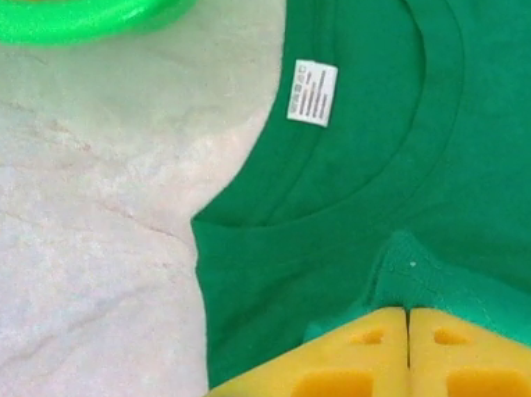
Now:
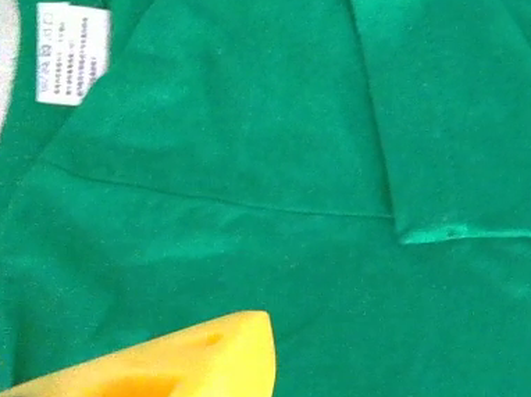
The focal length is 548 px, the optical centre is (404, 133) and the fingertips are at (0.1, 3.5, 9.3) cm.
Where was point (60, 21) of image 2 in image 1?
[309, 71]
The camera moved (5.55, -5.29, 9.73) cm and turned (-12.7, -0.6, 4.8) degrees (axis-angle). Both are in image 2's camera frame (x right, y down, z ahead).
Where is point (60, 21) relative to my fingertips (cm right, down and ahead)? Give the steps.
Same point in image 1: (309, 71)
Lens distortion: small
Corrected for the turn = (309, 71) rotated by (12.7, 0.6, -4.8) degrees = (300, -48)
Shift in x = 300 - 60 = 240 px
Pixels from centre = 300 - 404 = -104 px
Depth = (focal length * move right - pixels from centre * move ahead) / shift = (548 * 5.55 - (-104) * 9.73) / 240 = (3041.4 - (-1011.92)) / 240 = 4053.32 / 240 = 16.9 cm
Right of the camera: about -10.8 cm
Down from the camera: about -3.5 cm
Offset = (right, down, depth) - fingertips = (-10.8, -3.5, 16.9) - (0.1, 3.5, 9.3) = (-10.9, -7.0, 7.6) cm
If I closed now, would that point be between the fingertips? no
